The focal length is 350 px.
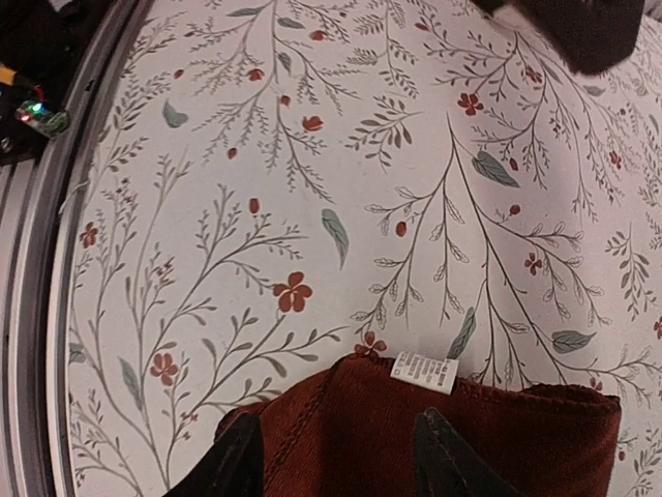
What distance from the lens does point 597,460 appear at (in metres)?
0.096

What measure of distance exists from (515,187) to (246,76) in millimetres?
183

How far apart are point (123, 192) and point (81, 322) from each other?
80 mm

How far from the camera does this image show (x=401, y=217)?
0.182m

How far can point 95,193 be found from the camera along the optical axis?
183 millimetres

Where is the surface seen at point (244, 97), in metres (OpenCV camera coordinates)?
(-0.055, -0.093, 0.203)

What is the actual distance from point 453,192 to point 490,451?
13.4 cm

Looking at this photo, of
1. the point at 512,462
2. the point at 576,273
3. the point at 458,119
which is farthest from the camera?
the point at 458,119

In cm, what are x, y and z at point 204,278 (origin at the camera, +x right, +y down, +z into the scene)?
(-6.5, 1.6, 17.1)

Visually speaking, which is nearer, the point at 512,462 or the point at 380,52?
the point at 512,462

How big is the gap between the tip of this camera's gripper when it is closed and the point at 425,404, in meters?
0.050

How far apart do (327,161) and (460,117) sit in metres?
0.091

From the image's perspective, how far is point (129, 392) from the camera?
0.500 ft

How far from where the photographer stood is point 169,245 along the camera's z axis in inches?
6.90

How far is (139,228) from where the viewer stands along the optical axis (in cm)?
17.8

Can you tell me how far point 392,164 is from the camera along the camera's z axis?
0.628ft

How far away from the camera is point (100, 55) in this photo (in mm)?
224

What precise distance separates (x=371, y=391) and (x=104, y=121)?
23.5 cm

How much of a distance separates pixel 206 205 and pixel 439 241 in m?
0.126

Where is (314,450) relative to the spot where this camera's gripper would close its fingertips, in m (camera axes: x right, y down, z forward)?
(-0.009, 0.034, 0.038)

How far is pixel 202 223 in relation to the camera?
0.588 ft

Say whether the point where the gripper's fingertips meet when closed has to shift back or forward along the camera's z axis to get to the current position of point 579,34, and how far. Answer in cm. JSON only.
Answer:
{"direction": "back", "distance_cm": 4.9}

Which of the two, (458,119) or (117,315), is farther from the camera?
(458,119)

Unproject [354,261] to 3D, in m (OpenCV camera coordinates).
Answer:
(0.011, 0.007, 0.175)

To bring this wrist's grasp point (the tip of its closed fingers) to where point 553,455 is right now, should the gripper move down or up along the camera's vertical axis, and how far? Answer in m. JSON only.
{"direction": "down", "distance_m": 0.030}

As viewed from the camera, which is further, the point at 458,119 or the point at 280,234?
the point at 458,119

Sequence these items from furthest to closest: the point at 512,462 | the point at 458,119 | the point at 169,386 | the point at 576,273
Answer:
1. the point at 458,119
2. the point at 576,273
3. the point at 169,386
4. the point at 512,462
